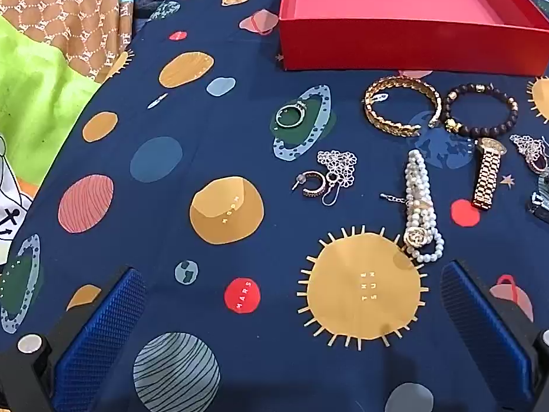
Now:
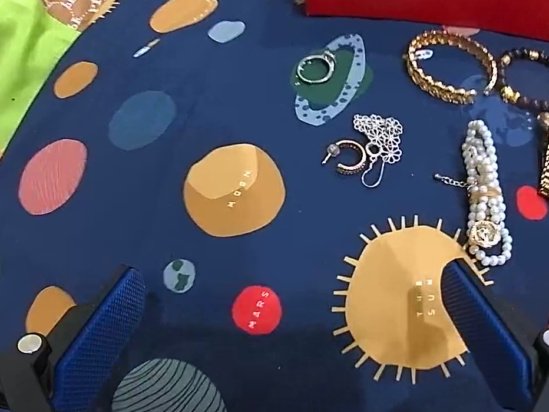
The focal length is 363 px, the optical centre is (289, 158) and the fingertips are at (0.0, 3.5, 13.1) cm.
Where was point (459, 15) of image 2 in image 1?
[414, 60]
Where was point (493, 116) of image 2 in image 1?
[436, 145]
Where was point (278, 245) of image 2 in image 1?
[259, 249]
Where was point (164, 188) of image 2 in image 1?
[174, 211]
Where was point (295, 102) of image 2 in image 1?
[273, 143]
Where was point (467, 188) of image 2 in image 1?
[406, 203]
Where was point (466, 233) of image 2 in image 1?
[403, 237]
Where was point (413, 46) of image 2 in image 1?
[370, 92]
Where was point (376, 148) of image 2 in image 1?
[334, 176]
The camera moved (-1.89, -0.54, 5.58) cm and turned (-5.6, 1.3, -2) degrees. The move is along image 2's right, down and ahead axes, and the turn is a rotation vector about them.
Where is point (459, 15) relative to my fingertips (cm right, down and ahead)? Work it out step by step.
Match in image 1: (414, 60)
Lens distortion: too large to triangulate
Depth by eye ≈ 21.5 cm
Right of the camera ≈ 11.6 cm
Down from the camera ≈ -9.8 cm
Offset = (right, down, depth) - fingertips = (11.6, -9.8, 21.5) - (0.0, 3.5, 13.1) = (11.6, -13.3, 8.4) cm
Would closing now pinch that exact spot? no
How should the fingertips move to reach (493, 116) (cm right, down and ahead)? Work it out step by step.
Match in image 1: (436, 145)
Lens distortion: too large to triangulate
Depth by eye ≈ 18.1 cm
Right of the camera ≈ 11.6 cm
Down from the camera ≈ -2.3 cm
Offset = (right, down, depth) - fingertips = (11.6, -2.3, 18.1) - (0.0, 3.5, 13.1) = (11.6, -5.8, 5.0) cm
Would closing now pinch that exact spot? no
